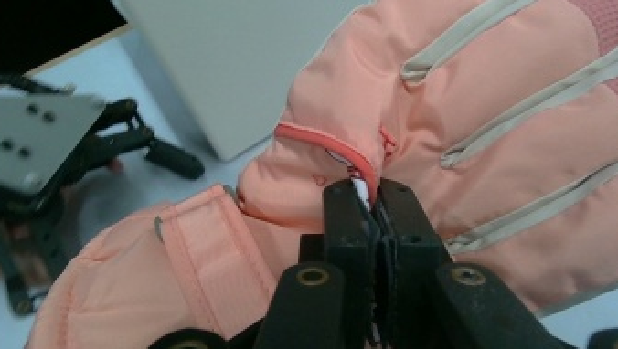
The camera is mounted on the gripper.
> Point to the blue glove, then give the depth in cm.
I don't see the blue glove anywhere in the frame.
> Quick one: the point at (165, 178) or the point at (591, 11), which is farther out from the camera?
the point at (165, 178)
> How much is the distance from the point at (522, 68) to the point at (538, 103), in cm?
1.0 cm
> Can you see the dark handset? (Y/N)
N
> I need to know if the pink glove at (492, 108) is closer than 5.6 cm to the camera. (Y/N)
N
